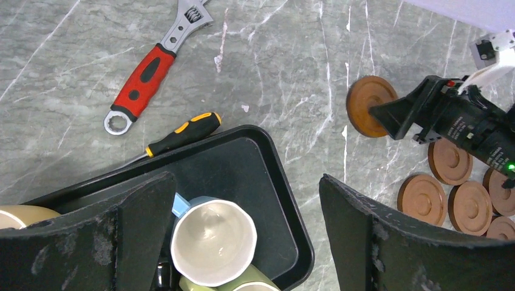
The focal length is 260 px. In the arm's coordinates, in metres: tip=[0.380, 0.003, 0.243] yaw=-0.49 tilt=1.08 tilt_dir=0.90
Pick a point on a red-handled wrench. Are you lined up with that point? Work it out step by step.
Red-handled wrench: at (146, 79)
Spot straight below the gripper: (199, 183)
Error right in the image ≈ -0.078 m
Error up in the image ≈ 0.133 m
Image right, in the arm's axes = (cos(yaw), sin(yaw)) = (cos(-0.49), sin(-0.49)) = (0.882, -0.471)
Image up, in the arm's axes = (-sin(yaw), cos(yaw)) = (0.471, 0.882)
Move = error right × image right + error up × image up = -0.078 × (0.882, -0.471) + 0.133 × (0.471, 0.882) = (-0.006, 0.154) m
New position = tip + move = (0.380, 0.003) + (-0.006, 0.154) = (0.374, 0.157) m
Distance to move = √((-0.006)² + 0.154²) = 0.154 m
Lined up (within 0.02 m)? 0.154 ≥ 0.02, so no
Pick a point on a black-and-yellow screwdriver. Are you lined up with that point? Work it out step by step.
Black-and-yellow screwdriver: at (181, 133)
Spot straight below the gripper: (199, 183)
Error right in the image ≈ -0.029 m
Error up in the image ≈ 0.063 m
Image right, in the arm's axes = (cos(yaw), sin(yaw)) = (cos(-0.49), sin(-0.49)) = (0.882, -0.471)
Image up, in the arm's axes = (-sin(yaw), cos(yaw)) = (0.471, 0.882)
Move = error right × image right + error up × image up = -0.029 × (0.882, -0.471) + 0.063 × (0.471, 0.882) = (0.004, 0.069) m
New position = tip + move = (0.380, 0.003) + (0.004, 0.069) = (0.384, 0.072) m
Distance to move = √(0.004² + 0.069²) = 0.069 m
Lined up (within 0.02 m)? 0.069 ≥ 0.02, so no
